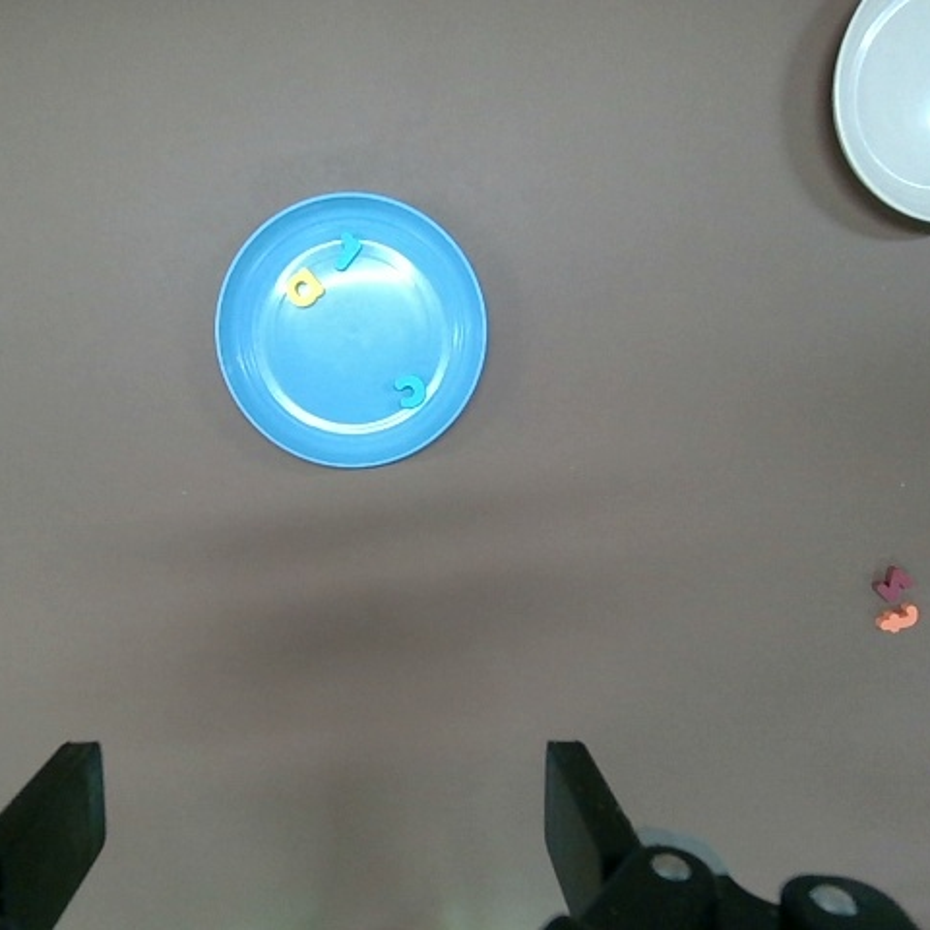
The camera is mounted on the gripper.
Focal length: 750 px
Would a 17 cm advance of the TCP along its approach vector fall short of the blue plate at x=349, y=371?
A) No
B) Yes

B) Yes

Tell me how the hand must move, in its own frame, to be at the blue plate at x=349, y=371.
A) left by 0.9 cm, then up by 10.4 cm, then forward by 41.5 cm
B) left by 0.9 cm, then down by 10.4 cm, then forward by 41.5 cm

A) left by 0.9 cm, then up by 10.4 cm, then forward by 41.5 cm

